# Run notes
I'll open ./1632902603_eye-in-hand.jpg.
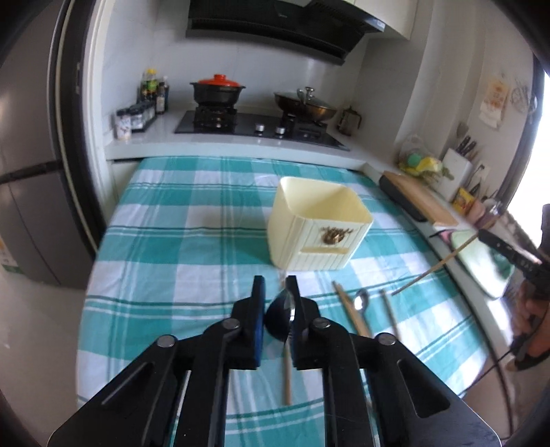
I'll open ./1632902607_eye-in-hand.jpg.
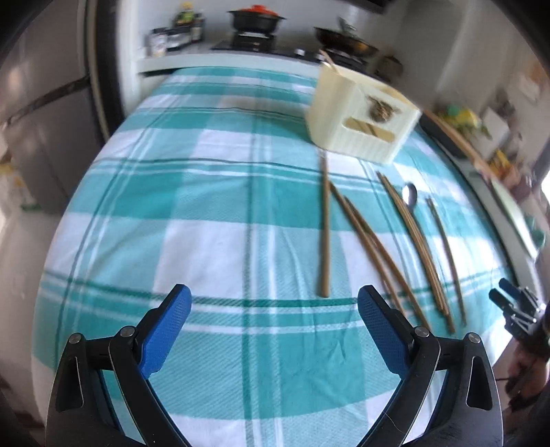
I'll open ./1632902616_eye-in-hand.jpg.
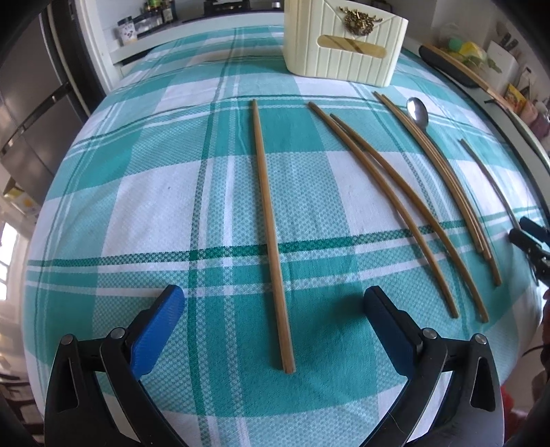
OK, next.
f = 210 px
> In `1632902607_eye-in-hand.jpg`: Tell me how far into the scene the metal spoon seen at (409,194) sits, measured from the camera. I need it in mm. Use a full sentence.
Seen from the camera, the metal spoon seen at (409,194) lies at a depth of 274mm.
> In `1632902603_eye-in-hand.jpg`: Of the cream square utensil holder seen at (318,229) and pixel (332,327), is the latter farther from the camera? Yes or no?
No
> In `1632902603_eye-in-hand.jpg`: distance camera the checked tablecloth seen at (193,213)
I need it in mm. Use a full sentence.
The checked tablecloth seen at (193,213) has a depth from the camera of 451mm.
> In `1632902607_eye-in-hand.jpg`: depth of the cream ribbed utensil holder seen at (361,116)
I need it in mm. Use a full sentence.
Along the camera's viewing axis, the cream ribbed utensil holder seen at (361,116) is 263mm out.
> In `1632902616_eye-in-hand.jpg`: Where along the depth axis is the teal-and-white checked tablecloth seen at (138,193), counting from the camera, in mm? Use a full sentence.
From where the picture was taken, the teal-and-white checked tablecloth seen at (138,193) is about 143mm away.
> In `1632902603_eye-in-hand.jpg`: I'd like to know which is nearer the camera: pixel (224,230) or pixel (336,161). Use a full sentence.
Comparing pixel (224,230) with pixel (336,161), the nearer to the camera is pixel (224,230).
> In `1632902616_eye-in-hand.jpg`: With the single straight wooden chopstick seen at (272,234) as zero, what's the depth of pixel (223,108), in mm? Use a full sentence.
Along the optical axis, pixel (223,108) lies beyond the single straight wooden chopstick seen at (272,234) by 67mm.
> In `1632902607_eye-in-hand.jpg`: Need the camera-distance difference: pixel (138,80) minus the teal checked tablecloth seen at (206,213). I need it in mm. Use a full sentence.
Along the optical axis, pixel (138,80) is offset behind the teal checked tablecloth seen at (206,213) by 278mm.
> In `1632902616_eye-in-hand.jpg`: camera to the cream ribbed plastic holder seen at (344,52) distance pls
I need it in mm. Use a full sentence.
The camera is separated from the cream ribbed plastic holder seen at (344,52) by 193mm.
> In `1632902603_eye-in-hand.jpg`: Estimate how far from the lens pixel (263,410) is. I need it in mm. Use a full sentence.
Pixel (263,410) is at a depth of 197mm.
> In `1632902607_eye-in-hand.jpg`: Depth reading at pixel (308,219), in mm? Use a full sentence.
The range from the camera to pixel (308,219) is 227mm.
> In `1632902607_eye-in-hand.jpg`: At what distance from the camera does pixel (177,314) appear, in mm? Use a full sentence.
The picture puts pixel (177,314) at a depth of 92mm.
